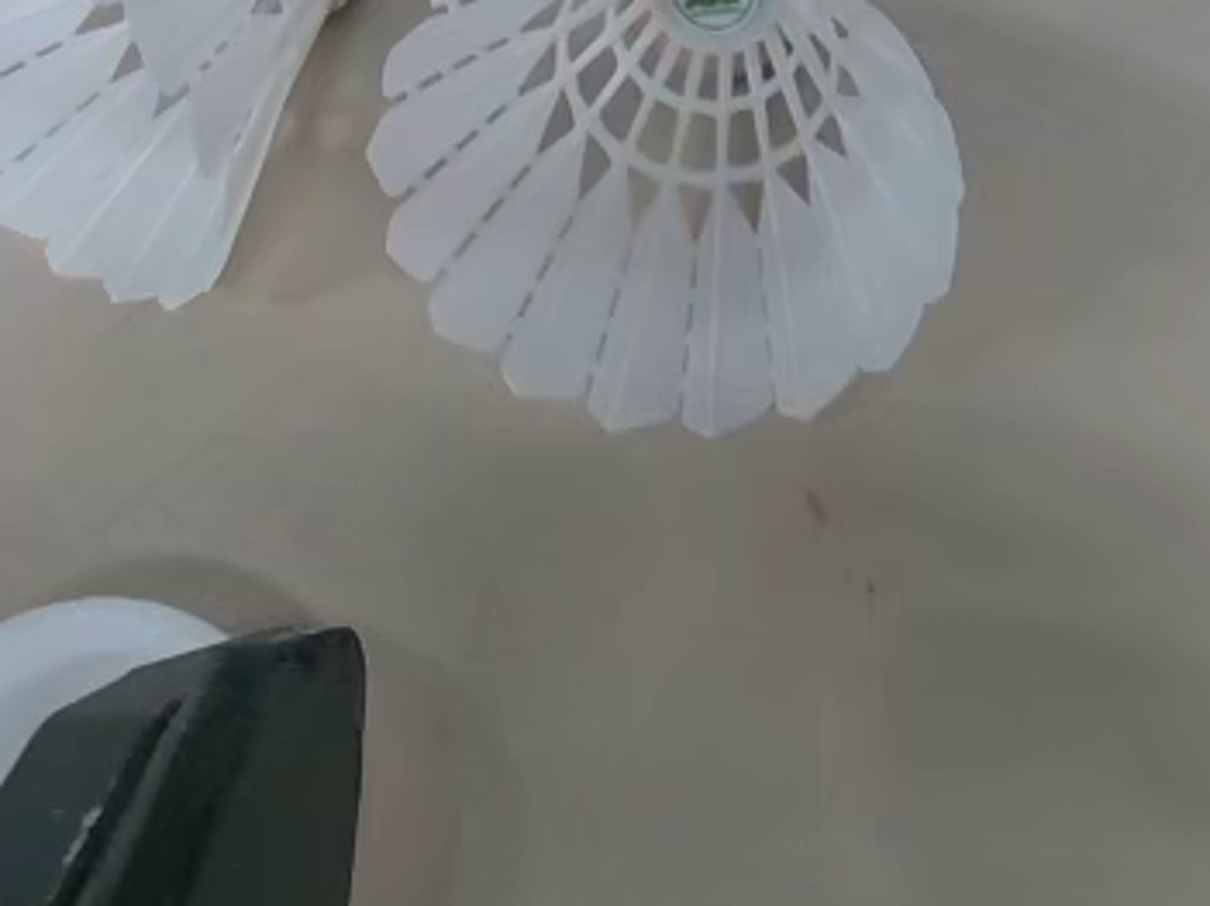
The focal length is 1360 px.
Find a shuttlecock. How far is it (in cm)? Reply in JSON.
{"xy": [670, 160], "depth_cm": 18.2}
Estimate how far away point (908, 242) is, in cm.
17.1
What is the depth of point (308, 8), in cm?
19.6
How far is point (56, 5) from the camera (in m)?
0.196
